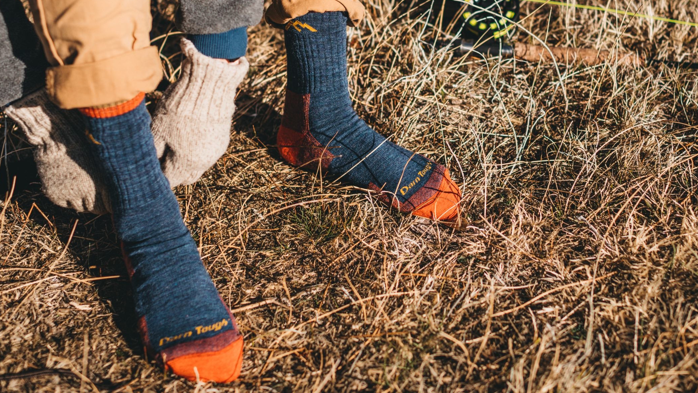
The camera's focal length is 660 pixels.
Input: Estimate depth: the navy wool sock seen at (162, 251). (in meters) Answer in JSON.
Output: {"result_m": 0.749}
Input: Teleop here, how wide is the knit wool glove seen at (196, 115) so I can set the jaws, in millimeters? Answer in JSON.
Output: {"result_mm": 88}
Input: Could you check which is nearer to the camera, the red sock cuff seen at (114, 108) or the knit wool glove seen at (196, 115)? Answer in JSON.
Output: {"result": "red sock cuff"}
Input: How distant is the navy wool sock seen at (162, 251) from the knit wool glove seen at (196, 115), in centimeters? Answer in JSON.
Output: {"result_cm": 16.0}
